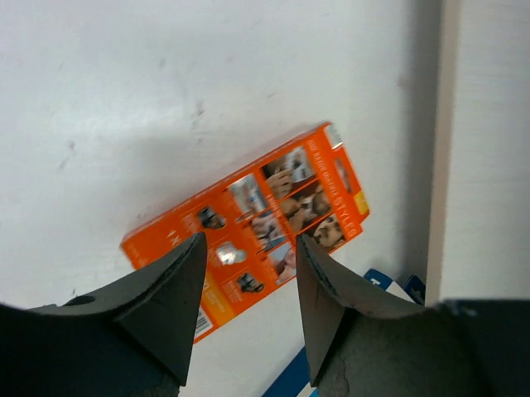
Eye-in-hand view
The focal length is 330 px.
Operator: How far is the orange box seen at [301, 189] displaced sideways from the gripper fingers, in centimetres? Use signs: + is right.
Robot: +3.4
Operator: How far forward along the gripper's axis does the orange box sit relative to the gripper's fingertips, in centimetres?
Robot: 9.3
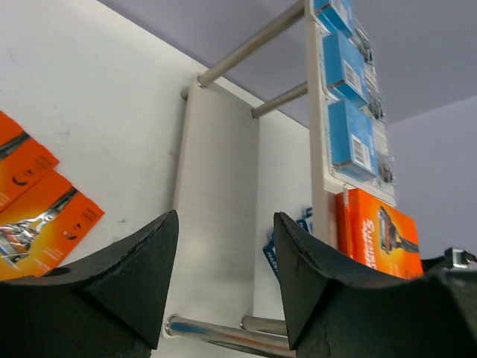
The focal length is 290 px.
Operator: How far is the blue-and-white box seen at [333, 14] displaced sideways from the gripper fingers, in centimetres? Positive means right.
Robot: +12.8
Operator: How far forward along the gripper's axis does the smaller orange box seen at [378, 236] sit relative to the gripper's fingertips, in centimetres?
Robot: 7.3
